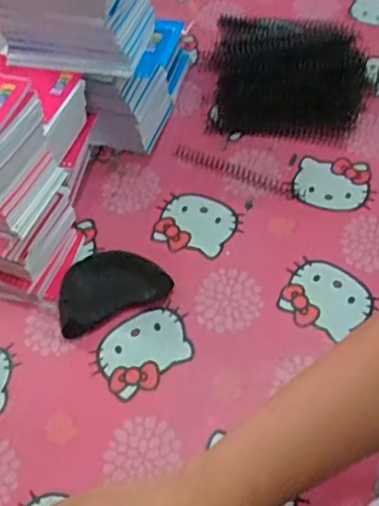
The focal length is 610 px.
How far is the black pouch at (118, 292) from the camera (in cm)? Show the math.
Edge pixels: (60, 329), (173, 279)
Real span ≈ 11.5 cm
Apparent span = √((173 - 60)² + (329 - 279)²) = 124 px
Distance from the camera = focal length × real span / apparent span = 610 × 11.5 / 124 = 56.6 cm
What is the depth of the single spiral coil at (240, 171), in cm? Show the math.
Edge pixels: (175, 150), (292, 192)
Real span ≈ 13.4 cm
Apparent span = √((292 - 175)² + (192 - 150)²) = 124 px
Distance from the camera = focal length × real span / apparent span = 610 × 13.4 / 124 = 65.9 cm
